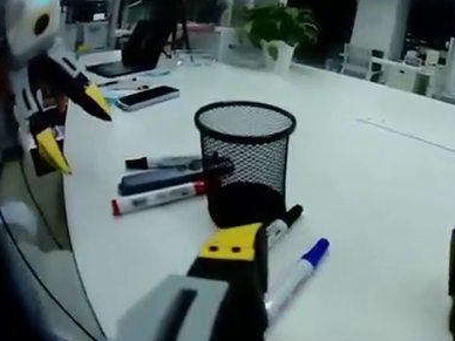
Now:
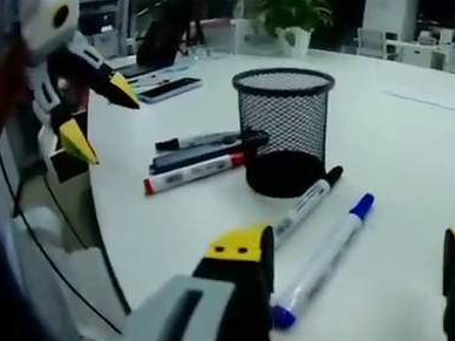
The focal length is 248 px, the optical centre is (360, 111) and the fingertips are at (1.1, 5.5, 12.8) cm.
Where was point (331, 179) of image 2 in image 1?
[289, 219]
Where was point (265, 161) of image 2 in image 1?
[226, 191]
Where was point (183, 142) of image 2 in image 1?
[152, 162]
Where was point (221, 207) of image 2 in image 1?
[183, 235]
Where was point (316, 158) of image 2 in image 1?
[276, 192]
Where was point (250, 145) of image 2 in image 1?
[213, 174]
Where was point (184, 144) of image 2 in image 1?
[153, 164]
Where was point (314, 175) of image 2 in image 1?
[273, 212]
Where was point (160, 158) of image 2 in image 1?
[128, 177]
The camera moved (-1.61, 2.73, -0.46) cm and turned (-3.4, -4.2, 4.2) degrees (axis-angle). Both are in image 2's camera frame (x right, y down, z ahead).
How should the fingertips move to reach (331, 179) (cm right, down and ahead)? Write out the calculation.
In image 1: (289, 219)
Lens distortion: too large to triangulate
Depth by eye ≈ 21.7 cm
Right of the camera ≈ -2.6 cm
Down from the camera ≈ 6.2 cm
From the fingertips = (right, down, depth) - fingertips = (-2.6, 6.2, 21.7) - (1.1, 5.5, 12.8) = (-3.7, 0.7, 8.9) cm
Between the fingers? no
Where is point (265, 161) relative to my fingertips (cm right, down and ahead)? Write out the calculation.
In image 1: (226, 191)
Lens distortion: too large to triangulate
Depth by eye ≈ 18.4 cm
Right of the camera ≈ -7.5 cm
Down from the camera ≈ 3.9 cm
From the fingertips = (right, down, depth) - fingertips = (-7.5, 3.9, 18.4) - (1.1, 5.5, 12.8) = (-8.6, -1.6, 5.6) cm
Between the fingers? no
